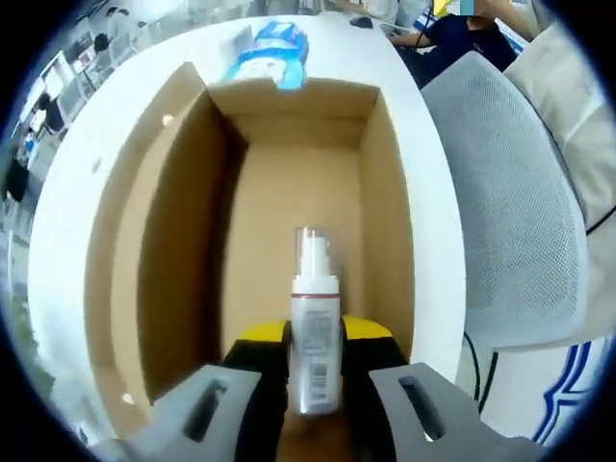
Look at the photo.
[INFO] the point at (x=220, y=205) distance from viewpoint: 0.19 metres
[INFO] distance from camera to the point at (x=242, y=376): 0.05 metres
[INFO] closest to lens, the point at (x=465, y=185) or the point at (x=244, y=135): The point at (x=244, y=135)
[INFO] proximity winner the point at (x=228, y=171) vs the point at (x=403, y=292): The point at (x=403, y=292)
[INFO] depth of the point at (x=250, y=166): 0.20 metres
